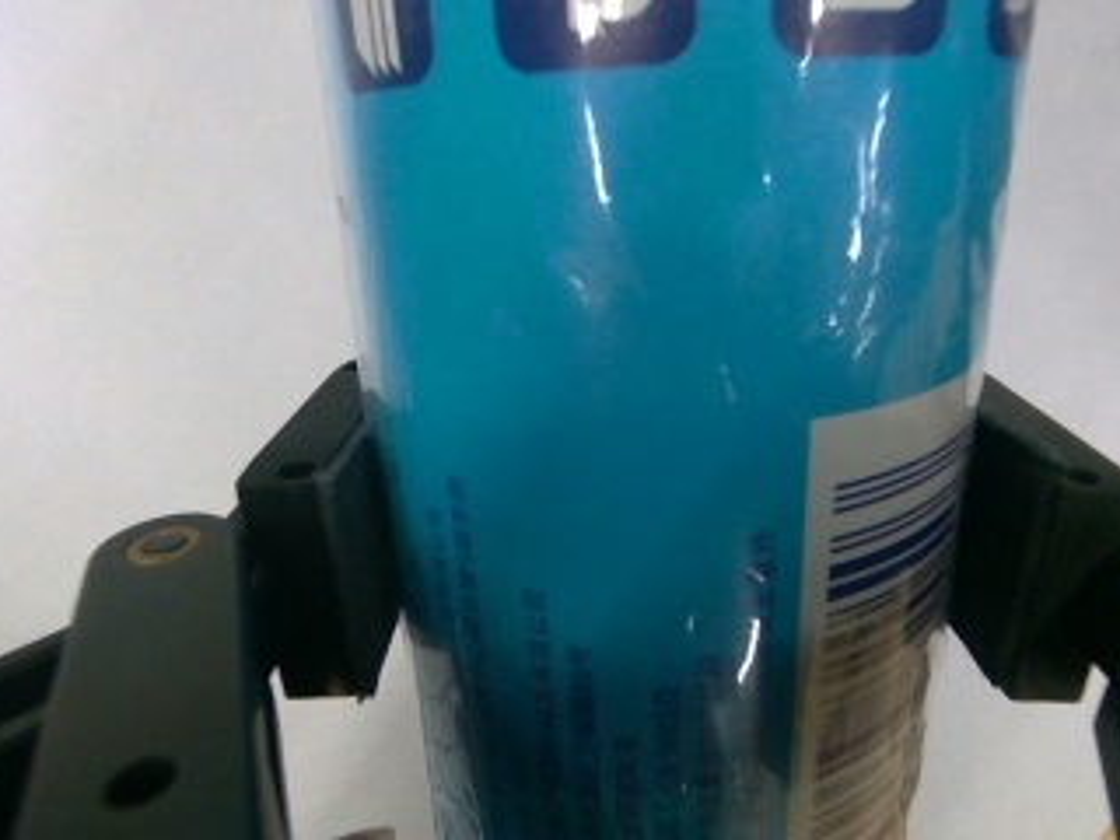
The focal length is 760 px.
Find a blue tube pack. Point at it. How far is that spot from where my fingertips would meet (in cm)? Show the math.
Where the fingertips would meet: at (639, 387), depth ~ 10.8 cm
Blue tube pack: at (673, 183), depth ~ 5.5 cm
Forward = object depth - fingertip depth = 5.5 - 10.8 = -5.3 cm
Right of the fingertips ~ 0.0 cm
Down from the fingertips ~ -1.3 cm
Distance = sqrt(forward**2 + right**2 + down**2) = sqrt((-5.3)**2 + 0.0**2 + (-1.3)**2) = 5.5 cm
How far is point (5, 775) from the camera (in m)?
0.063
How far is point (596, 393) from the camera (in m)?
0.061
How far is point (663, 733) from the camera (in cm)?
7.2
